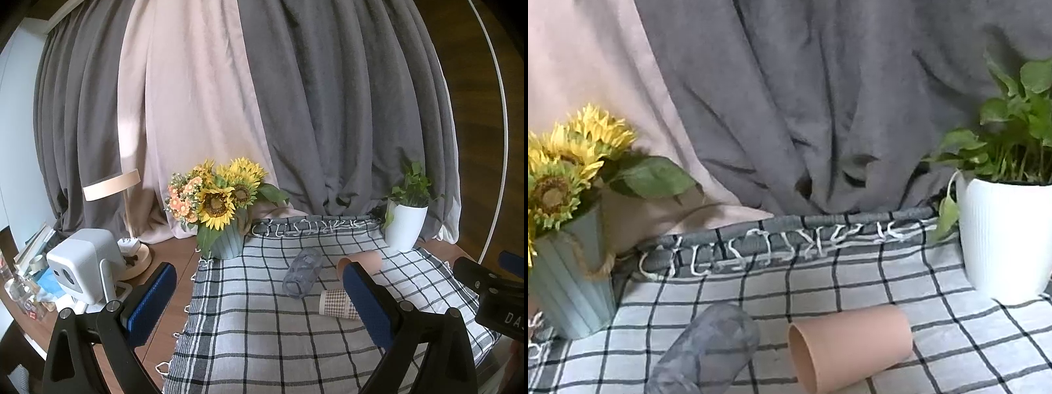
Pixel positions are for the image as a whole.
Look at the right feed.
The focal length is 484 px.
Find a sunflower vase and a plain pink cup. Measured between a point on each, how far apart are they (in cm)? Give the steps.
Sunflower vase: pixel (564, 268), depth ≈ 51.1 cm
Plain pink cup: pixel (850, 345), depth ≈ 44.2 cm
Offset across the image ≈ 34.7 cm
Depth offset = 51.1 − 44.2 = 6.9 cm
Total distance = √(offset across the image² + depth offset²) = √(34.7² + 6.9²) = 35.4 cm
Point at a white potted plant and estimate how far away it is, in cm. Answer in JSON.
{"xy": [1016, 228], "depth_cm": 50.5}
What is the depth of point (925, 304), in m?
0.579
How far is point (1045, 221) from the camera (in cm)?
50.0
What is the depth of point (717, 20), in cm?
51.0
